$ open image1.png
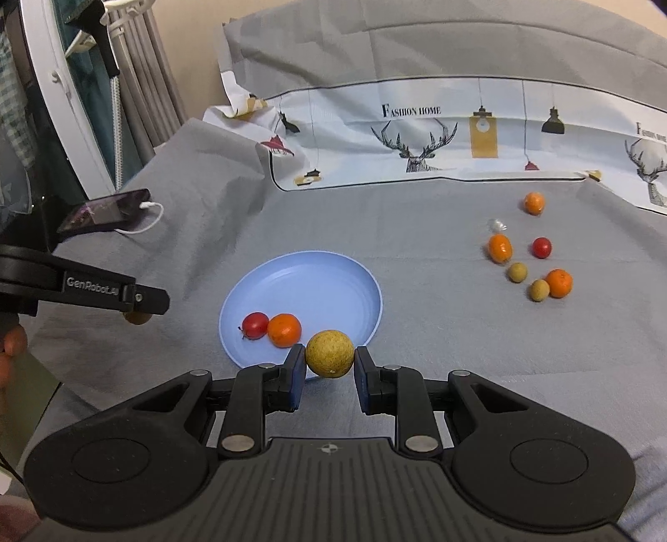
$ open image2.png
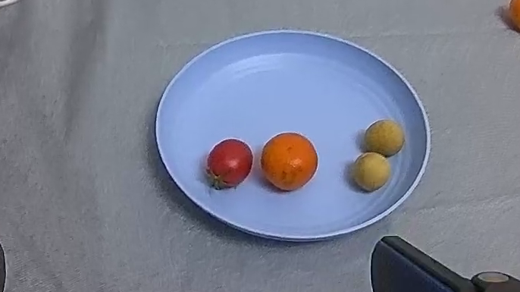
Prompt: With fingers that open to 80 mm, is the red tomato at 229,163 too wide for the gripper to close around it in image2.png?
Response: No.

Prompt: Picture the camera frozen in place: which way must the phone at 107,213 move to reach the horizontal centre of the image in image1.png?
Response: Right.

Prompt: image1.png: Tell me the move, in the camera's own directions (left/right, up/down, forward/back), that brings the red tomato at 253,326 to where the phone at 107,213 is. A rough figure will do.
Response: 219 mm to the left, 148 mm up, 15 mm back.

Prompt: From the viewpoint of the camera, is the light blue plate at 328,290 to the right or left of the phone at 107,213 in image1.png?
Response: Right.

